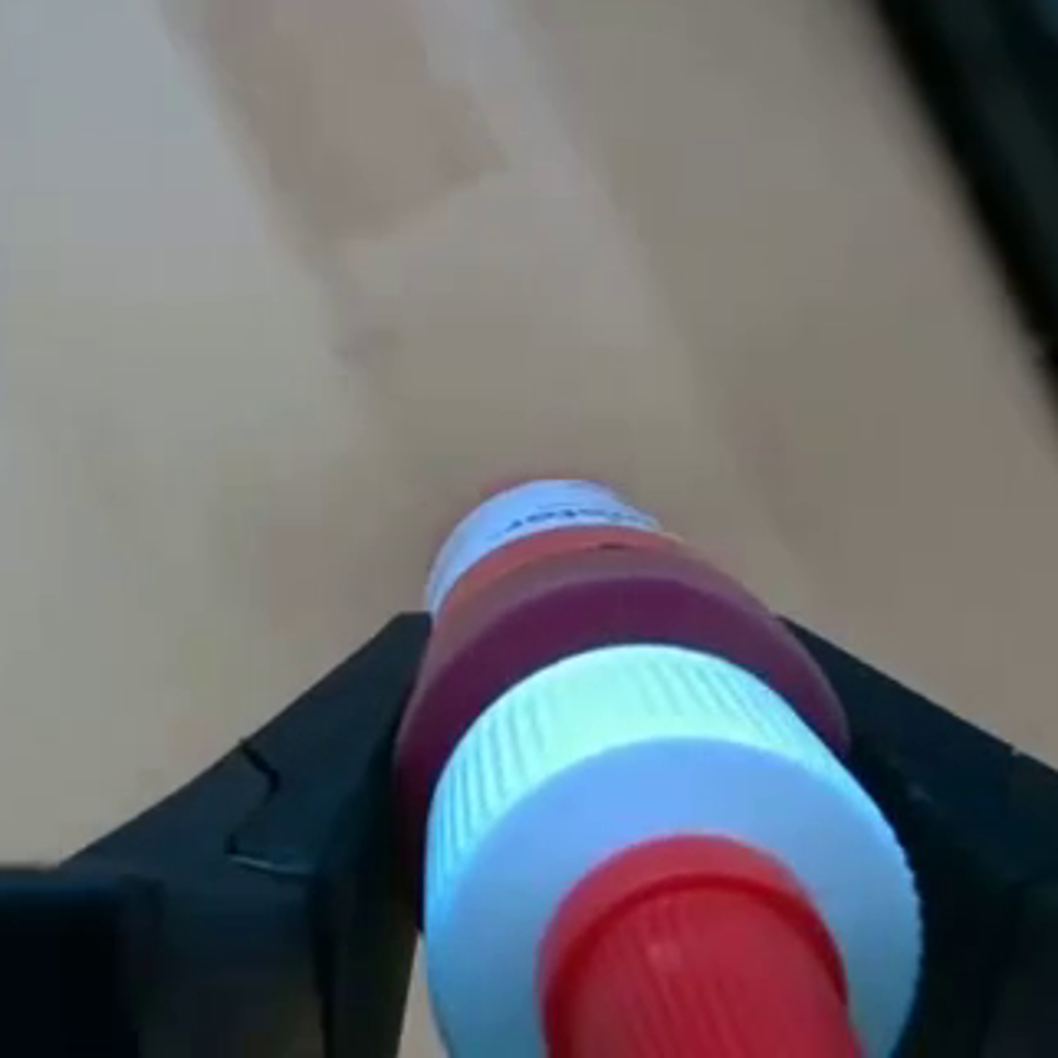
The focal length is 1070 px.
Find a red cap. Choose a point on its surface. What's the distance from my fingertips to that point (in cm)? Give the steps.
Where the fingertips would meet: at (588, 663), depth ≈ 11.0 cm
Red cap: at (688, 961), depth ≈ 5.0 cm
Forward = object depth - fingertip depth = 5.0 - 11.0 = -6.0 cm
Right of the fingertips ≈ -0.1 cm
Down from the fingertips ≈ 0.4 cm
Straight-line distance = √(forward² + right² + down²) = √((-6.0)² + (-0.1)² + 0.4²) = 6.0 cm
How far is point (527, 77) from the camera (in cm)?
16.5
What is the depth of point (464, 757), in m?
0.07
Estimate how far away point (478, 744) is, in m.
0.07
